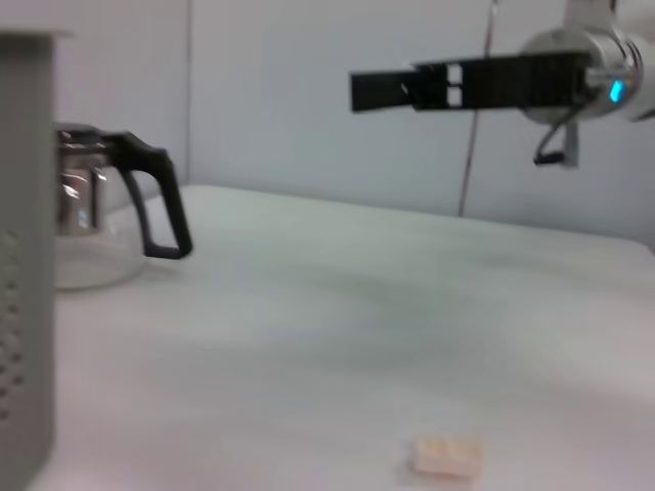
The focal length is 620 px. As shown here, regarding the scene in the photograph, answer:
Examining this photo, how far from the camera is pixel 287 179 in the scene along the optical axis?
867mm

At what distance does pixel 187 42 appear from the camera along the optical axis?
84.0 cm

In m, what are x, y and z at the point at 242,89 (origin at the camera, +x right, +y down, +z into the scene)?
(-0.107, -0.218, 0.846)

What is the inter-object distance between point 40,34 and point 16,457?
16.7 cm

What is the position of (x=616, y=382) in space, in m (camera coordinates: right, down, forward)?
(0.193, 0.086, 0.411)

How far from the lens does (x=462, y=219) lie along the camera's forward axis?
0.796m

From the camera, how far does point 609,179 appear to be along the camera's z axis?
761 millimetres

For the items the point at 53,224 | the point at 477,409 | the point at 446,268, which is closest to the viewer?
the point at 53,224

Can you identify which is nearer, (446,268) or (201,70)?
(446,268)

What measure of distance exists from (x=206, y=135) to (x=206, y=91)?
0.197 ft

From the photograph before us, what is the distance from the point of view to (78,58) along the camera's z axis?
623 millimetres

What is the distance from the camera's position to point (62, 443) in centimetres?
31.0

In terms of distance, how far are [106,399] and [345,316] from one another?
19.3cm

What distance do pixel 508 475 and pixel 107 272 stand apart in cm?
35.3

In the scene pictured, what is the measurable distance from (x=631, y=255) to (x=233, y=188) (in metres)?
0.514

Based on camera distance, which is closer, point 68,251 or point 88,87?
point 68,251

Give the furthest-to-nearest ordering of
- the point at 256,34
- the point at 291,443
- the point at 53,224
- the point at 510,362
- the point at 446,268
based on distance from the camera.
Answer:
the point at 256,34 → the point at 446,268 → the point at 510,362 → the point at 291,443 → the point at 53,224

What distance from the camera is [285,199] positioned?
0.836 metres

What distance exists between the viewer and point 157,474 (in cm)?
29.3

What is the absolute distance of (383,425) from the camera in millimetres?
343

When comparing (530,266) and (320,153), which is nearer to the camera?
(530,266)

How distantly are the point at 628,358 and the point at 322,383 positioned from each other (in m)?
0.227

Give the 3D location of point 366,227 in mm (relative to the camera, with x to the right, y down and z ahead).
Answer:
(53, -26, 732)
